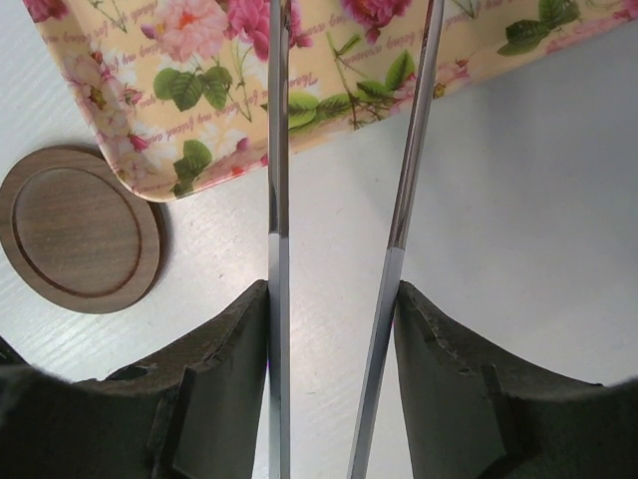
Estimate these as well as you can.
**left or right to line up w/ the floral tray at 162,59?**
left

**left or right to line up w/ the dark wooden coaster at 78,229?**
left

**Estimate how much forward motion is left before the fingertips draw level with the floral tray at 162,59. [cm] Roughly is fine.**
10 cm

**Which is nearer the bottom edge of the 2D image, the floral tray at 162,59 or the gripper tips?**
the gripper tips

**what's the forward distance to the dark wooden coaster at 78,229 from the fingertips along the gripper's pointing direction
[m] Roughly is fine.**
0.06 m

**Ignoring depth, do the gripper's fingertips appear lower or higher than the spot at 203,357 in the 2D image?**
higher

